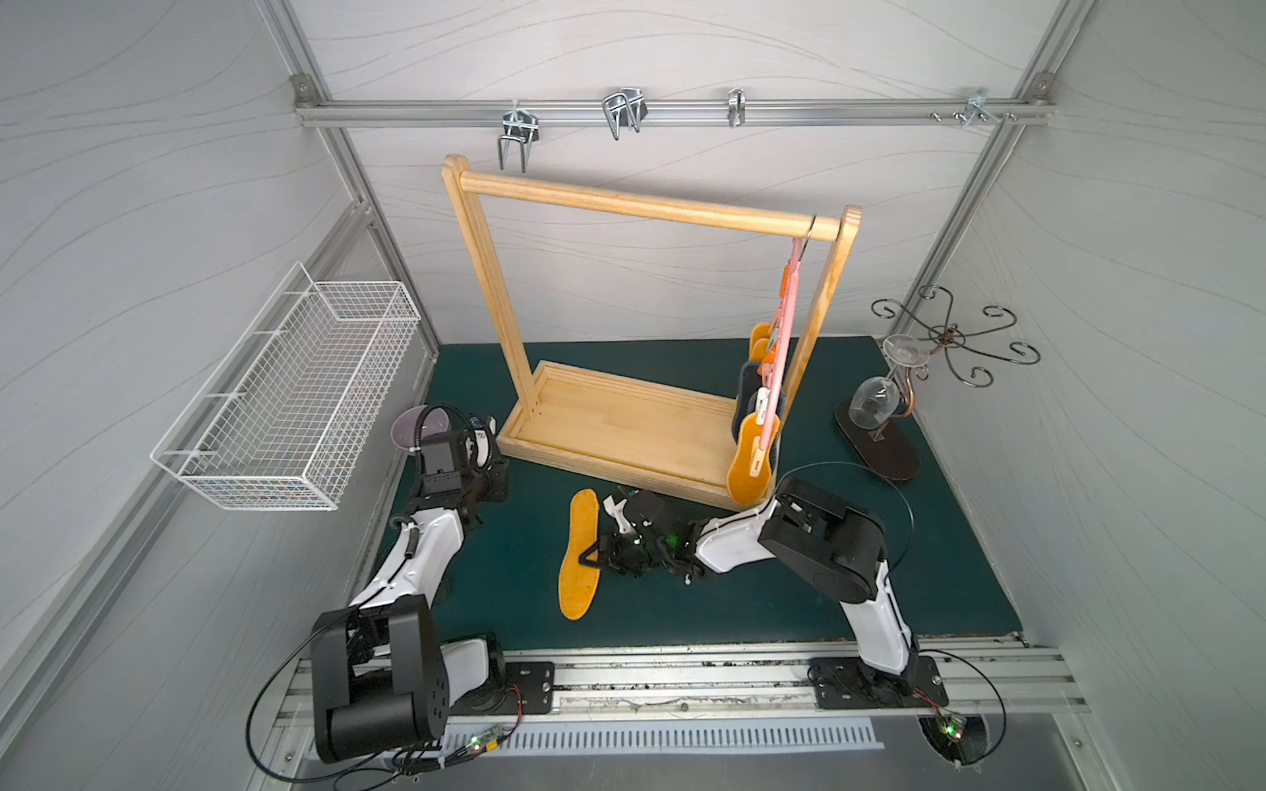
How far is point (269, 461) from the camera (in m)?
0.652
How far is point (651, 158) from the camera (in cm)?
91.4
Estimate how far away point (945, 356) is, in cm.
77.8
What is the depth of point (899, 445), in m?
1.035
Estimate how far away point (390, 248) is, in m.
1.018
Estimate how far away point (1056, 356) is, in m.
0.781
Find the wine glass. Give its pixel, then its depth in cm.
(875, 403), 87.0 cm
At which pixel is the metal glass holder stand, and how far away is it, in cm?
(894, 445), 103.6 cm
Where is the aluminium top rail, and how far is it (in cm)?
(951, 111), 81.3 cm
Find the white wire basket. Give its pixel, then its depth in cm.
(289, 411), 70.3 cm
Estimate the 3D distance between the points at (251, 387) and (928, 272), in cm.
127.7
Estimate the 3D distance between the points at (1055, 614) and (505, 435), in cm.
102.9
